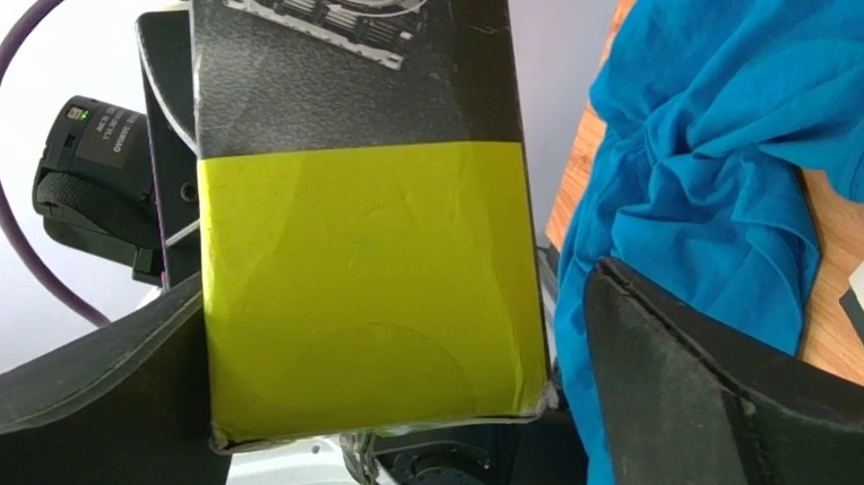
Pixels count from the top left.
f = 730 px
To drag the blue cloth at column 774, row 74 toward the middle of the image, which side of it do you hold, left or right?
Answer: left
In a horizontally flipped print of this photo, which half, right or left, should you tell a friend to check for the part of the blue cloth at column 774, row 74?
Answer: left
